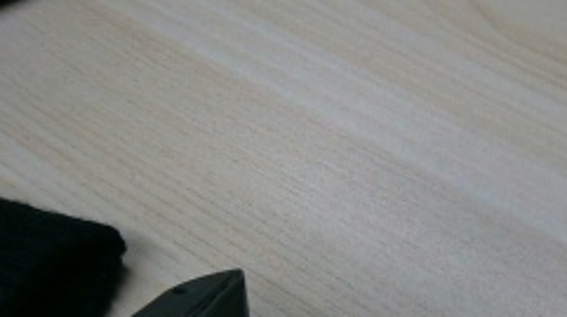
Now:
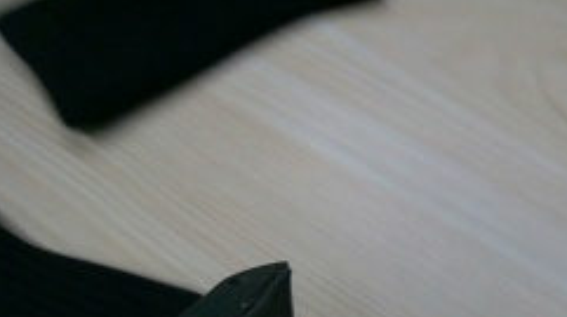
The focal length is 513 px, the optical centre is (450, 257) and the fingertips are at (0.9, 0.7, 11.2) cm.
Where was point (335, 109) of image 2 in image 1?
[226, 11]
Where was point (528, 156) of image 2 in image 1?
[449, 61]
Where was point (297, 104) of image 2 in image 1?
[181, 6]
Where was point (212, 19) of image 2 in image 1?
out of view
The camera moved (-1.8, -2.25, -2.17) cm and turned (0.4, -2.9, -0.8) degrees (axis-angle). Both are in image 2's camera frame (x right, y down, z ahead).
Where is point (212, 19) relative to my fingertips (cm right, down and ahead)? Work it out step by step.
Match in image 1: out of view, so can't triangulate
Estimated depth: about 18.9 cm
Right of the camera = (x - centre x) * depth / focal length = (212 - 450) * 18.9 / 513 = -8.8 cm
Down from the camera = (y - centre y) * depth / focal length = (19 - 257) * 18.9 / 513 = -8.8 cm
From the fingertips = (right, down, depth) - fingertips = (-8.8, -8.8, 18.9) - (0.9, 0.7, 11.2) = (-9.7, -9.5, 7.7) cm
Is that point where the fingertips would close? no
